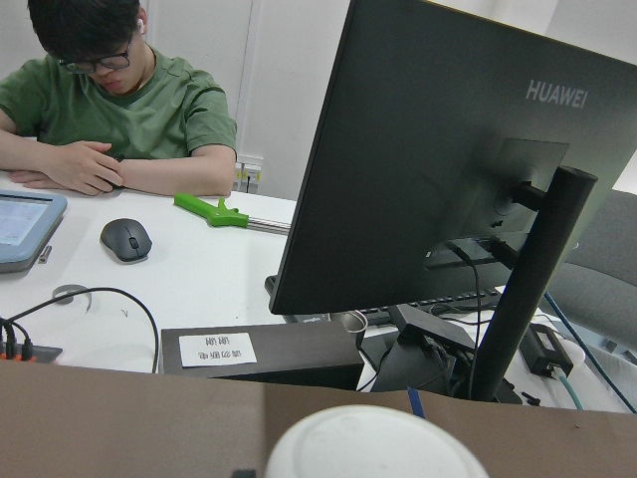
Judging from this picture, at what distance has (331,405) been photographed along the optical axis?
42.8 centimetres

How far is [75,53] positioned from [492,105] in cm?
79.7

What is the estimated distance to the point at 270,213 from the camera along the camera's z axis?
100.1cm

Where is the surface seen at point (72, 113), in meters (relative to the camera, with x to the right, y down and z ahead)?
(-0.549, -0.276, 1.020)

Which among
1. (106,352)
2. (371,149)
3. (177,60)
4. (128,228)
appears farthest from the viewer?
(177,60)

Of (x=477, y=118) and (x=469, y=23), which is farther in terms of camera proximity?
(x=477, y=118)

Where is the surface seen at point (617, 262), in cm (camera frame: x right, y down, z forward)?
(89.8, 7.5, 138.4)

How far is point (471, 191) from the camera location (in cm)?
49.6

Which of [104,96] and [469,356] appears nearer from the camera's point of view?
[469,356]

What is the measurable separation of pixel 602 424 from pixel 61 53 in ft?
3.42

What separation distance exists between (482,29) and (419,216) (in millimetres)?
183

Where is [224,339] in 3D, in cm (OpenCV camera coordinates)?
(-11.0, 11.7, 53.2)

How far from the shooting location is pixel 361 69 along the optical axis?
361mm

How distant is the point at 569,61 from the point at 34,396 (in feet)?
1.91

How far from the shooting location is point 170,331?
1.723ft

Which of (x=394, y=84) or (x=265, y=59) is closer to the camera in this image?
(x=394, y=84)

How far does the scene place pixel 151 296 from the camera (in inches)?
26.65

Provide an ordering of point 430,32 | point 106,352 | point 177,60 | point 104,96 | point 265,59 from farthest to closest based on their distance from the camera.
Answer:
point 265,59 → point 177,60 → point 104,96 → point 106,352 → point 430,32

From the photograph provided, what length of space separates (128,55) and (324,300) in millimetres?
761

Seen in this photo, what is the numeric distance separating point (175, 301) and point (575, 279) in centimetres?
125.5

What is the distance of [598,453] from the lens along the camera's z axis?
44.8cm

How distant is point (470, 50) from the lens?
397 millimetres

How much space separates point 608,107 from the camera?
0.54m
